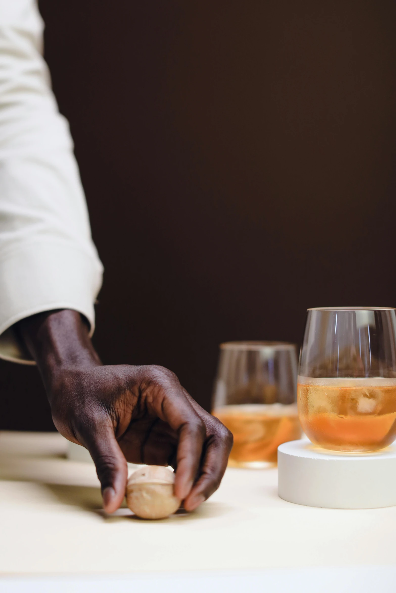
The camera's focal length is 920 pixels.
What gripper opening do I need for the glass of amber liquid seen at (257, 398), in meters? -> 0.075 meters
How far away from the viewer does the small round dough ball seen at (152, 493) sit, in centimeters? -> 59.5 centimeters
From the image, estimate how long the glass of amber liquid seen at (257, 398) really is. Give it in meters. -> 0.115 meters
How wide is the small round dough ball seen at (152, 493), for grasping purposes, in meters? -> 0.035 meters
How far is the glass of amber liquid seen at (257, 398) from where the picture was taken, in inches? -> 32.9 inches
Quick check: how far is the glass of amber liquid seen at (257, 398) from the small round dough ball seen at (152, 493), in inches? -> 10.2 inches
